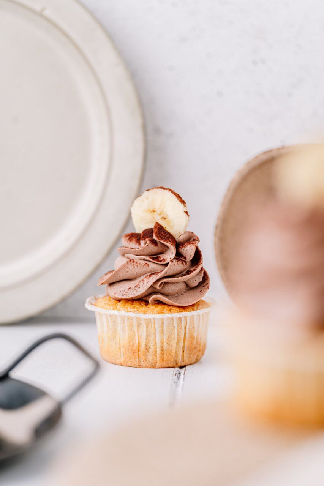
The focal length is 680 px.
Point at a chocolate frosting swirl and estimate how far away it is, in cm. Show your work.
Pixel: (158, 268)
Edges: (103, 275), (206, 271)
Size in pixels = √((206 - 103)² + (275 - 271)²) = 103 px
True size ≈ 5.7 cm
Depth = focal length × true size / size in pixels = 680 × 5.7 / 103 = 37.6 cm
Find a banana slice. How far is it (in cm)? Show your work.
Pixel: (160, 211)
Edges: (132, 205), (188, 216)
Size in pixels = √((188 - 132)² + (216 - 205)²) = 57 px
True size ≈ 3.3 cm
Depth = focal length × true size / size in pixels = 680 × 3.3 / 57 = 39.4 cm
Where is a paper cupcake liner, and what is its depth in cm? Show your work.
Pixel: (150, 336)
Edges: (98, 334), (206, 340)
Size in pixels = √((206 - 98)² + (340 - 334)²) = 108 px
True size ≈ 6.0 cm
Depth = focal length × true size / size in pixels = 680 × 6.0 / 108 = 37.8 cm
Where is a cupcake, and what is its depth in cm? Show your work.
Pixel: (154, 289)
Edges: (147, 366), (166, 188)
Size in pixels = √((166 - 147)² + (366 - 188)²) = 179 px
True size ≈ 10.0 cm
Depth = focal length × true size / size in pixels = 680 × 10.0 / 179 = 38.0 cm
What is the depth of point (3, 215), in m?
0.466
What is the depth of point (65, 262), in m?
0.451
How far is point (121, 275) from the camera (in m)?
0.383
